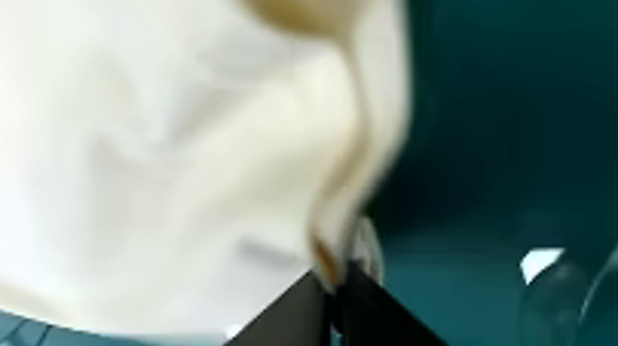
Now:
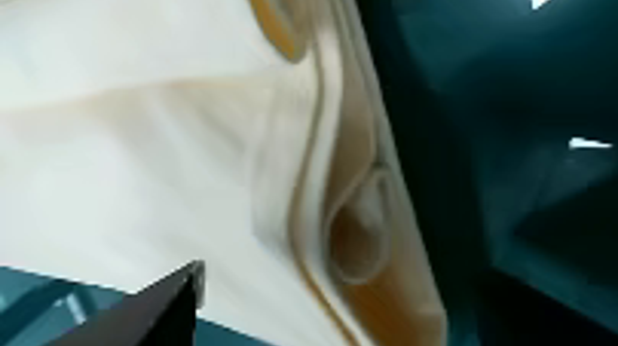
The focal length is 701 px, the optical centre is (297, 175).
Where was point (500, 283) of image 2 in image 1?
on the gripper
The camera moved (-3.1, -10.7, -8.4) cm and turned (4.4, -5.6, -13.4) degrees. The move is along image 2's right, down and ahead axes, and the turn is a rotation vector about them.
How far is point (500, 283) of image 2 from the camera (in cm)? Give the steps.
In image 1: it moves with the camera, so can't triangulate
Depth: about 14.8 cm
